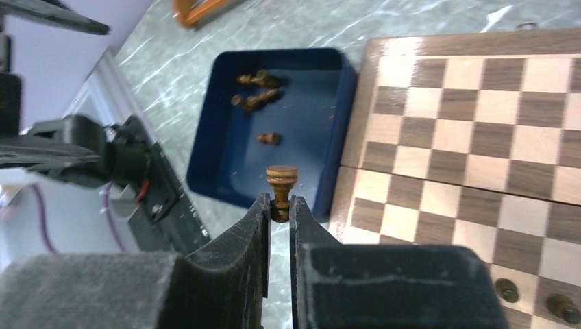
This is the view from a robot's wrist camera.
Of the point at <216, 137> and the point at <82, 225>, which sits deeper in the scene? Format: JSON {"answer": "point at <82, 225>"}
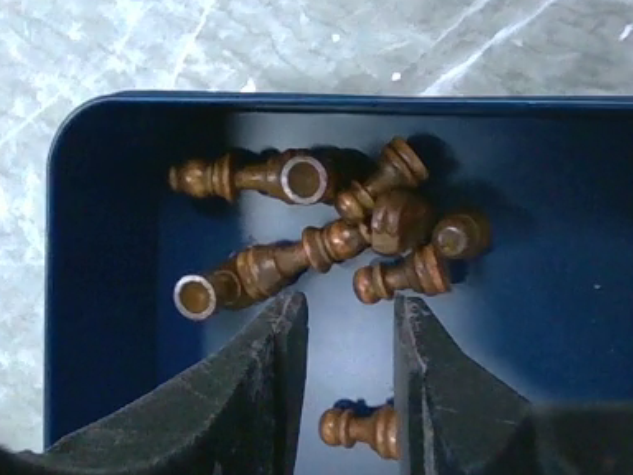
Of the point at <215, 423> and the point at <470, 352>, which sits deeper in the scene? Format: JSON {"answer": "point at <470, 352>"}
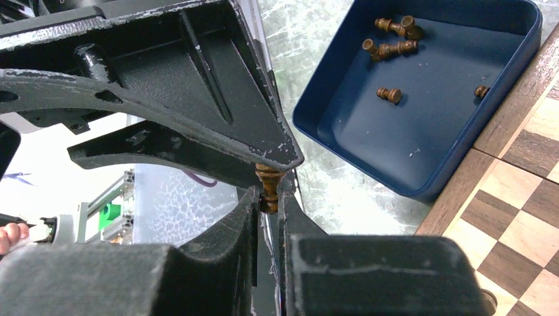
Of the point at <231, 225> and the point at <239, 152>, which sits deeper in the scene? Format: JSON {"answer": "point at <239, 152>"}
